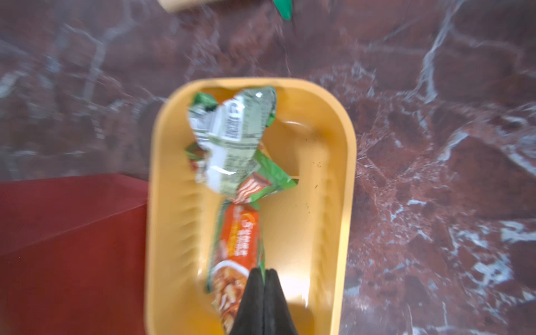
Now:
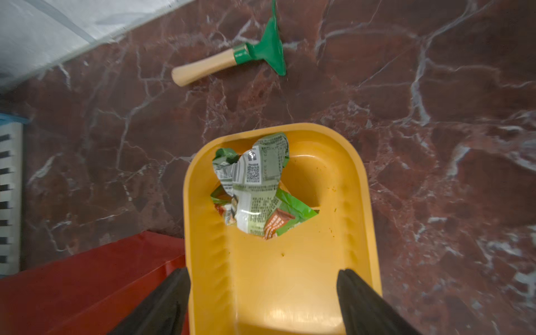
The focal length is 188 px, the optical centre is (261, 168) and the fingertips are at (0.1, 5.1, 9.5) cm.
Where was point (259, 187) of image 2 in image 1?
[236, 144]
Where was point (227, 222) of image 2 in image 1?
[199, 179]
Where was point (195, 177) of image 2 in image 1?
[169, 123]
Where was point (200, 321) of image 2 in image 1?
[159, 272]
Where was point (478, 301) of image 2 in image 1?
[434, 283]
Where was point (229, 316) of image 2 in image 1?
[191, 272]
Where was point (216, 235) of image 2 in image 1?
[188, 192]
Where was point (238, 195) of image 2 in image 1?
[212, 149]
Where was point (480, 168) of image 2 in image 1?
[472, 157]
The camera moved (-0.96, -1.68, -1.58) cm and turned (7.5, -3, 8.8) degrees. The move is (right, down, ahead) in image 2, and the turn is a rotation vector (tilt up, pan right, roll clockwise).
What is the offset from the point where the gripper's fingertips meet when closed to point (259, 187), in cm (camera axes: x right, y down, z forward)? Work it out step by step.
Match in image 1: (236, 144)
Lens distortion: small, but non-square pixels can throw off triangulation
Depth ≈ 15.1 cm
Right of the camera = (x - centre x) × depth / focal length = (259 - 261) × 15.1 / 188 = -0.2 cm
Down from the camera = (y - centre y) × depth / focal length = (187 - 168) × 15.1 / 188 = 1.5 cm
From the fingertips = (right, down, depth) - fingertips = (-0.2, 1.5, 15.1) - (0.1, 5.1, 9.5) = (-0.3, -3.6, 5.6) cm
Between the fingers? no
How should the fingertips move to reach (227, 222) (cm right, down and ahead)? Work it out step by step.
Match in image 1: (199, 179)
Lens distortion: small, but non-square pixels can throw off triangulation
Depth ≈ 18.3 cm
Right of the camera ≈ -3.4 cm
Down from the camera ≈ 4.9 cm
From the fingertips = (right, down, depth) - fingertips = (-3.4, 4.9, 18.3) - (0.1, 5.1, 9.5) = (-3.5, -0.2, 8.8) cm
Between the fingers? no
